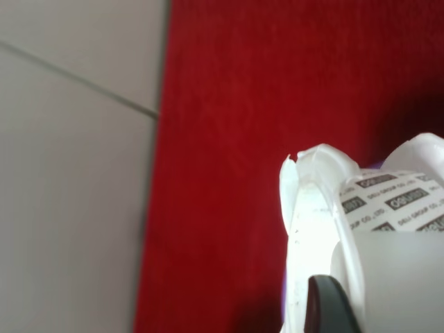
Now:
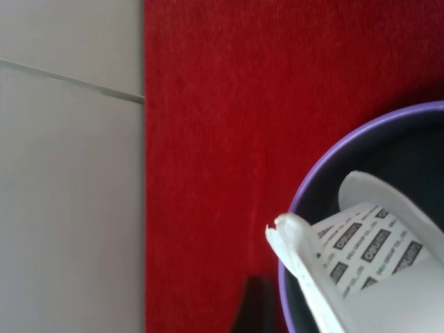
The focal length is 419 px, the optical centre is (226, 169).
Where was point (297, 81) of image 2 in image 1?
[309, 124]
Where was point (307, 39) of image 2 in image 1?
[323, 89]
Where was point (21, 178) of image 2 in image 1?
[36, 178]
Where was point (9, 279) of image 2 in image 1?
[10, 275]
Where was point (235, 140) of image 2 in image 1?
[244, 169]
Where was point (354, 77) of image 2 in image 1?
[362, 128]
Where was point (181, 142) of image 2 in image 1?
[190, 164]
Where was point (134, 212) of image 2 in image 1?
[133, 225]
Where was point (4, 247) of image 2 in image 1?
[10, 243]
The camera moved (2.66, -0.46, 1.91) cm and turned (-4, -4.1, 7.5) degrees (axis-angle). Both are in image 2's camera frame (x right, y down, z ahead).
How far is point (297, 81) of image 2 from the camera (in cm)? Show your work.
Match in image 1: (309, 124)
Lens distortion: small
Corrected for the turn = (309, 124) rotated by (4, 4.1, -7.5) degrees = (333, 80)
Disparity in x = 333 − 297 = 36 px
Pixels from centre = 333 − 226 = 107 px
Depth = (focal length × move right − pixels from centre × move ahead) / disparity = (419 × 2.66 − 107 × 1.91) / 36 = (1114.54 − 204.37) / 36 = 910.17 / 36 = 25.3 cm
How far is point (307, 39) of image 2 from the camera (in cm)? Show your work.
Match in image 1: (323, 89)
Lens distortion: small
Corrected for the turn = (323, 89) rotated by (4, 4.1, -7.5) degrees = (343, 42)
Disparity in x = 343 − 307 = 36 px
Pixels from centre = 343 − 226 = 117 px
Depth = (focal length × move right − pixels from centre × move ahead) / disparity = (419 × 2.66 − 117 × 1.91) / 36 = (1114.54 − 223.47) / 36 = 891.07 / 36 = 24.8 cm
